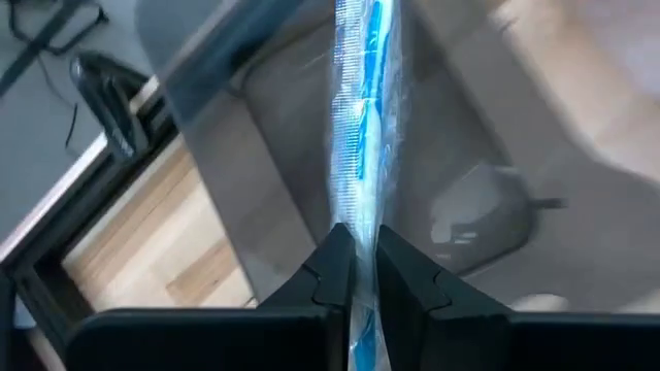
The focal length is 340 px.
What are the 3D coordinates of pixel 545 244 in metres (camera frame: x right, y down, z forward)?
(0.114, 0.030, 0.178)

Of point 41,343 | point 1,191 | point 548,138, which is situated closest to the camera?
point 548,138

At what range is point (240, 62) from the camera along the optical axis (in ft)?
0.695

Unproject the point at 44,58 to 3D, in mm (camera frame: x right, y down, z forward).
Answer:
(-1138, -516, 1307)

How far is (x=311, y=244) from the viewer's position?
0.200 m

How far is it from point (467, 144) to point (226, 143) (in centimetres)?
14.8

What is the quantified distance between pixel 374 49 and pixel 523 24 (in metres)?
0.134

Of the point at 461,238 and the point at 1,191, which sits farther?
the point at 1,191

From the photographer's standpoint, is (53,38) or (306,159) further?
(53,38)

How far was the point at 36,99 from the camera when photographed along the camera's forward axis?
4.257 ft

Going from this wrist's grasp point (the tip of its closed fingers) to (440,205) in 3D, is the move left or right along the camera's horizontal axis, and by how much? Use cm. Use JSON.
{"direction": "right", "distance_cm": 5.1}

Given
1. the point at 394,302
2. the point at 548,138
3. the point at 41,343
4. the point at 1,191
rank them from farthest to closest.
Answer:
the point at 1,191, the point at 41,343, the point at 548,138, the point at 394,302

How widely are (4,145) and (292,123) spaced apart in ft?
5.467

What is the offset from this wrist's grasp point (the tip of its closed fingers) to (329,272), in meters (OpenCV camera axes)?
(-0.011, -0.001, -0.037)

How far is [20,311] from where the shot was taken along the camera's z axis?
0.214m

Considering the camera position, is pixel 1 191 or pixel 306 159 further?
pixel 1 191

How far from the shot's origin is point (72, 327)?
210mm

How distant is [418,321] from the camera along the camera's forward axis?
2.45 inches

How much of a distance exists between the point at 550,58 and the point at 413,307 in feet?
0.624

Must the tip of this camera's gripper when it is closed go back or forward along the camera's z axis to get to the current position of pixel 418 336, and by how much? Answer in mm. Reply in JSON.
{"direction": "back", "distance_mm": 47}

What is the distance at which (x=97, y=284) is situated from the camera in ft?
0.733

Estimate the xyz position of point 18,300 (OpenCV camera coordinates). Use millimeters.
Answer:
(-204, 73, 215)

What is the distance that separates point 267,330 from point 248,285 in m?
0.183

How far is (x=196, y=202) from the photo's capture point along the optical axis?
0.724ft

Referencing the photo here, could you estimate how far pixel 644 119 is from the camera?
17.5 cm

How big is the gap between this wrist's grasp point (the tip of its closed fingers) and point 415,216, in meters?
0.090

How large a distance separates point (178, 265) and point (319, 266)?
17.5 centimetres
